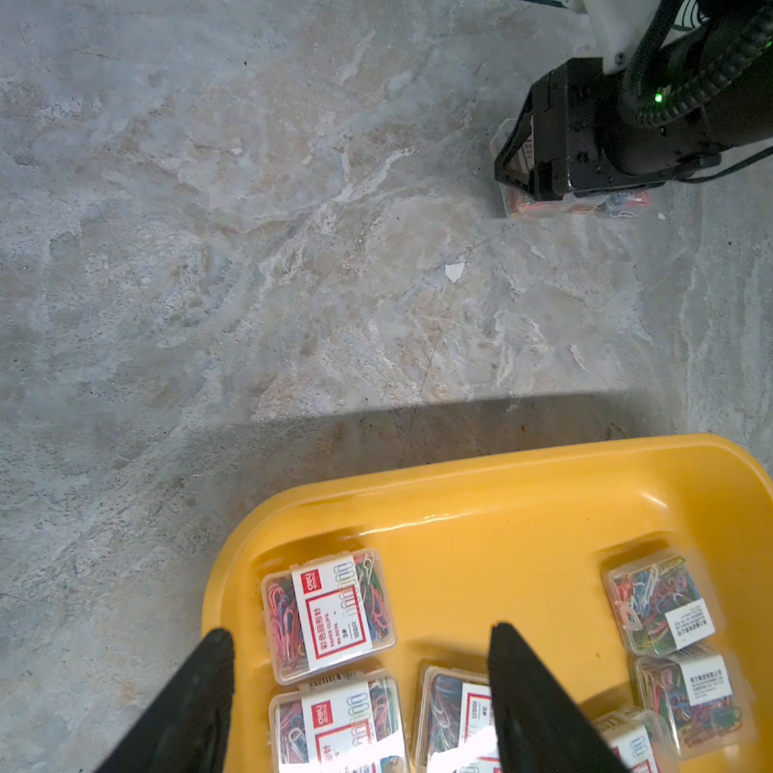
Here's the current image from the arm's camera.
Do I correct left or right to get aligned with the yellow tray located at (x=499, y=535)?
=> right
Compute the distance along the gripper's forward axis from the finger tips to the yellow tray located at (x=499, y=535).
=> approximately 159 millimetres
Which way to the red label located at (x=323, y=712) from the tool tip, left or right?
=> left
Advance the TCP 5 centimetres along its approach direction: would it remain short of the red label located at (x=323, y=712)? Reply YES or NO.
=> YES
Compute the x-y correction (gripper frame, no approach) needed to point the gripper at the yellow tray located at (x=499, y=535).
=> right 94 millimetres and down 124 millimetres
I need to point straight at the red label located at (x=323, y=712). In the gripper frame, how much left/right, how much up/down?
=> left 19 millimetres and down 145 millimetres
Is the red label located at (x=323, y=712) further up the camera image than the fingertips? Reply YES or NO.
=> NO
